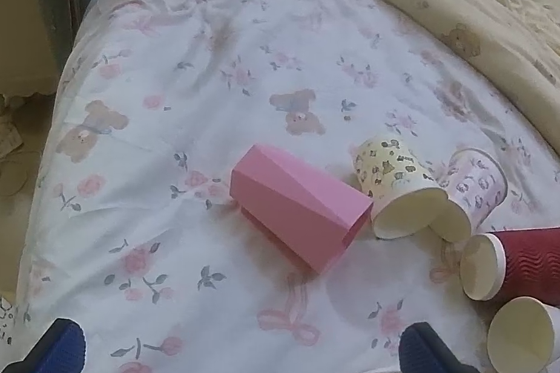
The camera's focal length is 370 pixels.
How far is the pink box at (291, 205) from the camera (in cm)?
25.9
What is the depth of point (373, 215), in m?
0.274
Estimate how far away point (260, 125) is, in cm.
33.9
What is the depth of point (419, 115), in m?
0.401
